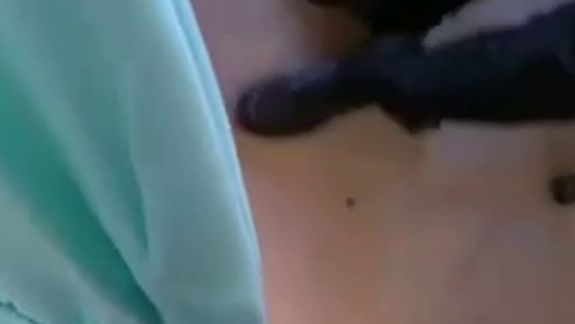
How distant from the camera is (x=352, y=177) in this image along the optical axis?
129.4 cm

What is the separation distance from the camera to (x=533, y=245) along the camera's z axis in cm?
154.4

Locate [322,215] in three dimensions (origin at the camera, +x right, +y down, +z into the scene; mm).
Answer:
(57, 97, 1273)

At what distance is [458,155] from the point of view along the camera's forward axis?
4.628 ft

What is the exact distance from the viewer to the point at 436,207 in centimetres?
139.8

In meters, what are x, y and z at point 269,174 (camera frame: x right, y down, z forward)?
(-0.036, 0.023, 1.210)

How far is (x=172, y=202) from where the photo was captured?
0.331ft

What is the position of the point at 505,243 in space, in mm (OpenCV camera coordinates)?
(425, 169, 1502)

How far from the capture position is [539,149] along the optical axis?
59.78 inches

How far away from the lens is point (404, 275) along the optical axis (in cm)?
138.3

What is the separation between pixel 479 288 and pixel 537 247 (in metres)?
0.159

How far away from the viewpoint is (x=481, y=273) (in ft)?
4.865

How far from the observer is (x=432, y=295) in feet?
4.674
